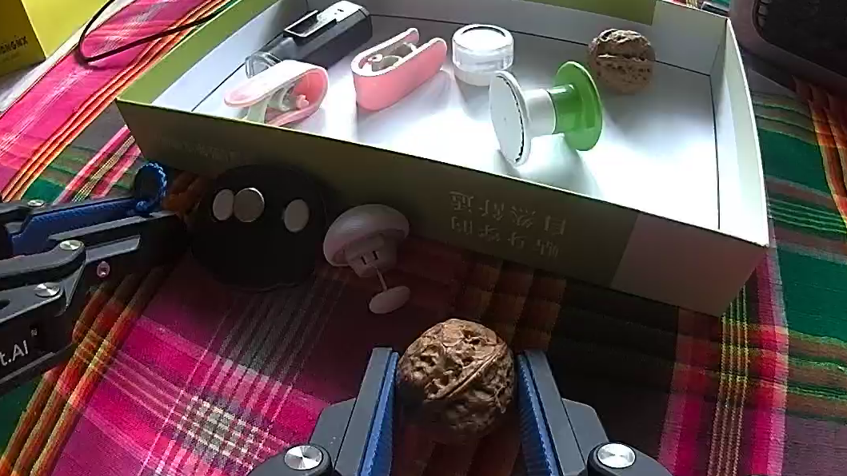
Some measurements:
[request] From what you can see, is the walnut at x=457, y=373 narrow enough to fit between fingers opened to 0.05 m?
(A) Yes (B) No
[reply] A
[request] Someone wants to drag the walnut to the box at x=649, y=228. Do they drag it right or left in the picture?
(A) right (B) left
[reply] A
[request] On the screen, which way vertically is the walnut from the box at x=649, y=228? Up or down?
(A) up (B) down
[reply] B
